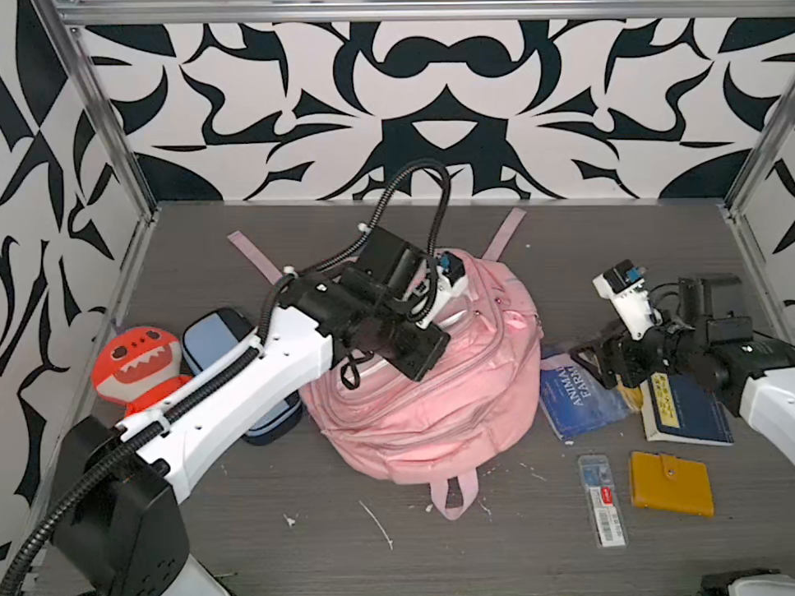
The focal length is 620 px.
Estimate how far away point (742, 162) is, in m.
1.22
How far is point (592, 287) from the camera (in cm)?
79.3
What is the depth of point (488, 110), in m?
1.13
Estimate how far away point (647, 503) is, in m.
0.85
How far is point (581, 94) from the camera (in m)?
1.12
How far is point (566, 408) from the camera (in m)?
0.95
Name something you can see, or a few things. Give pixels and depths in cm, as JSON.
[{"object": "clear pen refill box", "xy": [601, 496], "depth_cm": 85.5}]
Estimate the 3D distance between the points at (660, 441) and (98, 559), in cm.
75.2
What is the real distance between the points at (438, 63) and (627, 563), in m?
0.81
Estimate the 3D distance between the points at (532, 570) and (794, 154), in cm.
85.0
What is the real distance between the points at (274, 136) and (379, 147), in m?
0.20
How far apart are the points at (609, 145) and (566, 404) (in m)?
0.52
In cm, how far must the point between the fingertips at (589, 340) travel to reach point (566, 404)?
14.4
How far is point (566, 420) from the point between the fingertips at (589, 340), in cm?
15.1
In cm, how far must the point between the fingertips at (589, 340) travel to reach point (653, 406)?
16.0
